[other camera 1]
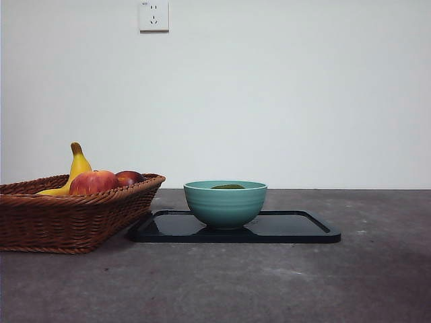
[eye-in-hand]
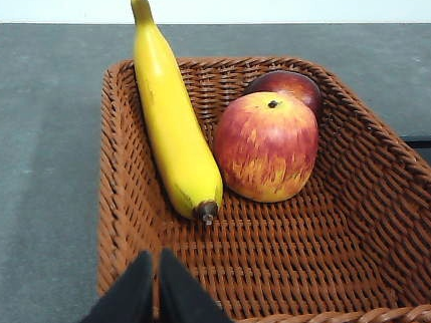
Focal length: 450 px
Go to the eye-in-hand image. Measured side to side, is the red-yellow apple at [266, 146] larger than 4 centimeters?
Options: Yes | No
Yes
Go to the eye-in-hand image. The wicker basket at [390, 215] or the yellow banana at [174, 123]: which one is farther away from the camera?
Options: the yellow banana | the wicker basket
the yellow banana
